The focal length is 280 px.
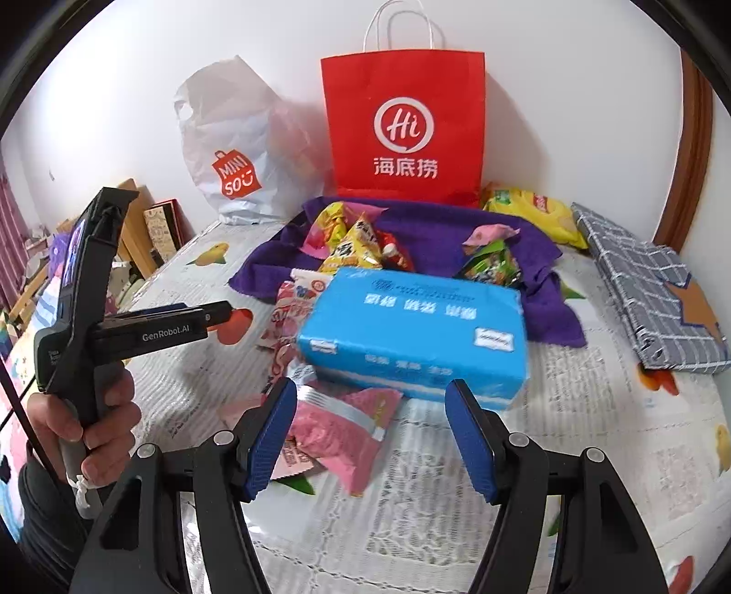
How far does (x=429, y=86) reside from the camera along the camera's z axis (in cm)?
27.7

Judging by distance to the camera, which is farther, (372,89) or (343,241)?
(372,89)

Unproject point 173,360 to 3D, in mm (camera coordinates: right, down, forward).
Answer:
(-211, 53, 244)

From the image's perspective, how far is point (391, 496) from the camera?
152 millimetres

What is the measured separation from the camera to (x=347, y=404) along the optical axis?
6.50 inches

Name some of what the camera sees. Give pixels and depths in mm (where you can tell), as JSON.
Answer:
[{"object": "purple cloth", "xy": [434, 224], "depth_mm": 399}, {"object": "red paper bag", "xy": [405, 128], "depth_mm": 330}, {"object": "yellow triangular packet", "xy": [354, 249], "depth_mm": 260}, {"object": "blue tissue pack", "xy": [416, 334], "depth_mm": 179}, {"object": "checked notebook", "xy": [654, 293]}, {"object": "pink packet", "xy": [338, 425], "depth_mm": 154}]

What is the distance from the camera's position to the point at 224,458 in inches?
2.49

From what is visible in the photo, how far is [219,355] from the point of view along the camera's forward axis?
250 millimetres

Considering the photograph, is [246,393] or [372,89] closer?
[246,393]

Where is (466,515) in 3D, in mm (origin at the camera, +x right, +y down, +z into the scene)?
(60, 129, 135)

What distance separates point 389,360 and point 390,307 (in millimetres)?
39

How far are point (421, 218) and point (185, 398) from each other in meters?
0.382

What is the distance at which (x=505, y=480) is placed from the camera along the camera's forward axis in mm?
59

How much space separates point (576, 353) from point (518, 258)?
14.5 centimetres

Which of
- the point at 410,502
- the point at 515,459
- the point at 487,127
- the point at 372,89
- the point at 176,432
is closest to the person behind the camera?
the point at 515,459

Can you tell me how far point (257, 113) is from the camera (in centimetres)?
32.5

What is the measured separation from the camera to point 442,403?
0.202 meters

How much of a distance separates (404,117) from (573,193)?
0.347m
